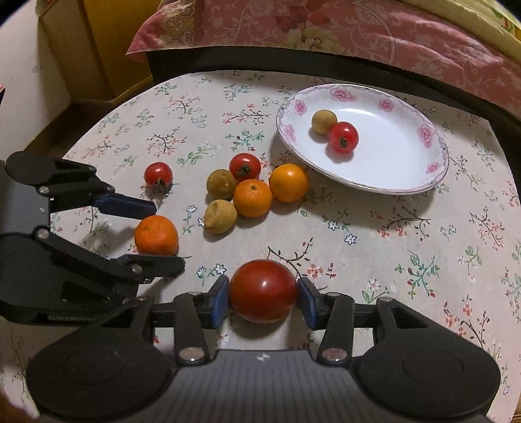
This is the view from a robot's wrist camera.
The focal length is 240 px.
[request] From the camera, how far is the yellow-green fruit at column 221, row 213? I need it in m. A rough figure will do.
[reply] approx. 0.18 m
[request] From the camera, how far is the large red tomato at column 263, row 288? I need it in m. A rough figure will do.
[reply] approx. 0.12 m
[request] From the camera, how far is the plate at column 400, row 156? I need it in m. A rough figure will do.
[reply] approx. 0.22 m
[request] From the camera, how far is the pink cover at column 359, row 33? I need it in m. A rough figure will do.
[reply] approx. 0.23 m
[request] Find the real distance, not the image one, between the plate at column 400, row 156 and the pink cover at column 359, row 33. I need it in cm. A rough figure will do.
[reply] approx. 19 cm
